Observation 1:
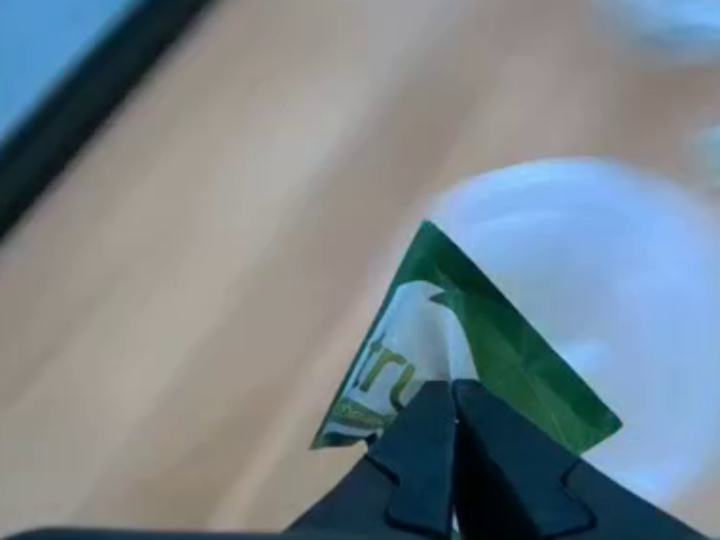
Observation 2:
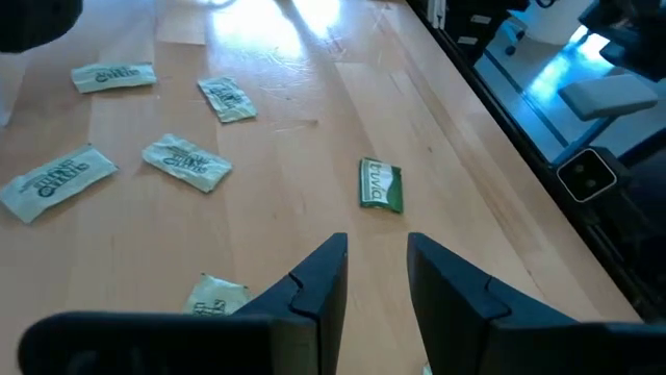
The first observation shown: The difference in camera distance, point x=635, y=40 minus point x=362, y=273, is 51 mm.
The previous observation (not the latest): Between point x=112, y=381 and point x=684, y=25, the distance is 340 mm.
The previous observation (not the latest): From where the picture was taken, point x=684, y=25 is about 333 mm away.
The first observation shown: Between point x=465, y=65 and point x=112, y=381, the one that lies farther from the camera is point x=465, y=65.
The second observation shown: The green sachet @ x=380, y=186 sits 296 mm from the camera.
